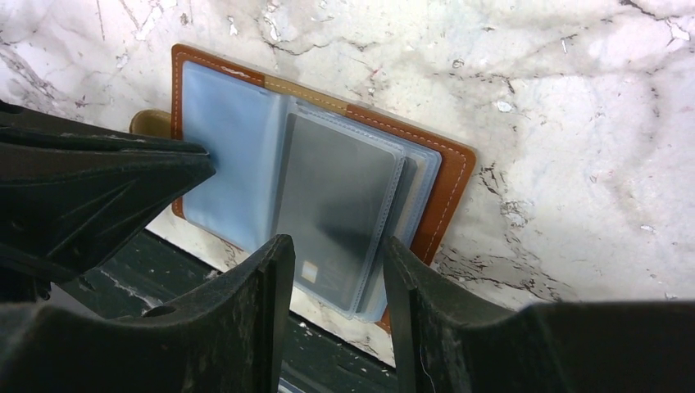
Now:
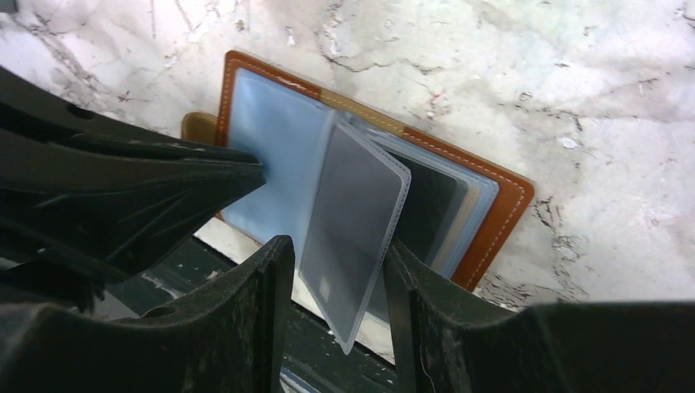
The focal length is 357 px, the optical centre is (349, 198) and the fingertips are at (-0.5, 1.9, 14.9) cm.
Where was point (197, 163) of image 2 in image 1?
[136, 154]
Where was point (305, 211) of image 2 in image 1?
[263, 202]
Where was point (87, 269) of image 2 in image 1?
[27, 268]
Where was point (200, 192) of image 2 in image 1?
[144, 184]
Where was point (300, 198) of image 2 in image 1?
[255, 189]
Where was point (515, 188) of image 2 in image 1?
[458, 157]
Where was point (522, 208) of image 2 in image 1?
[466, 176]
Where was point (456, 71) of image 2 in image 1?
[390, 45]
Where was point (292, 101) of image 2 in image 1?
[238, 90]
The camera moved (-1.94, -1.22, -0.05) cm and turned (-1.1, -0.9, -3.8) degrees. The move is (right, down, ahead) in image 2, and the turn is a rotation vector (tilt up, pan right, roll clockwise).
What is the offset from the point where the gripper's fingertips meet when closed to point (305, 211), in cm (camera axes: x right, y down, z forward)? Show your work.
In image 1: (263, 202)
Lens distortion: small
With the camera's turn undone = (263, 202) rotated by (1.1, 0.9, 3.8) degrees = (269, 190)
Disparity in x = 269 − 305 = -36 px
Pixels from centre = 269 − 349 = -80 px
Depth = (focal length × move right − pixels from centre × move ahead) ÷ disparity = (357 × (-1.94) − (-80) × (-0.05)) ÷ (-36) = (-692.58 − 4) ÷ (-36) = -696.58 ÷ (-36) = 19.3 cm
Right of the camera = (x − centre x) × depth ÷ focal length = (305 − 349) × 19.3 ÷ 357 = -2.4 cm
Down from the camera = (y − centre y) × depth ÷ focal length = (211 − 198) × 19.3 ÷ 357 = 0.7 cm
From the fingertips = (right, down, depth) − fingertips = (-2.4, 0.7, 19.3) − (-0.5, 1.9, 14.9) = (-1.9, -1.2, 4.4) cm
Is that point where the fingertips would close? no
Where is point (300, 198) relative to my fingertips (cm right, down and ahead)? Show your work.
In image 1: (255, 189)
Lens distortion: small
With the camera's turn undone = (255, 189) rotated by (1.1, 0.9, 3.8) degrees = (262, 176)
Disparity in x = 262 − 300 = -38 px
Pixels from centre = 262 − 349 = -87 px
Depth = (focal length × move right − pixels from centre × move ahead) ÷ disparity = (357 × (-1.94) − (-87) × (-0.05)) ÷ (-38) = (-692.58 − 4.35) ÷ (-38) = -696.93 ÷ (-38) = 18.3 cm
Right of the camera = (x − centre x) × depth ÷ focal length = (300 − 349) × 18.3 ÷ 357 = -2.5 cm
Down from the camera = (y − centre y) × depth ÷ focal length = (198 − 198) × 18.3 ÷ 357 = 0.0 cm
From the fingertips = (right, down, depth) − fingertips = (-2.5, 0.0, 18.3) − (-0.5, 1.9, 14.9) = (-2.0, -1.9, 3.4) cm
Is that point where the fingertips would close? no
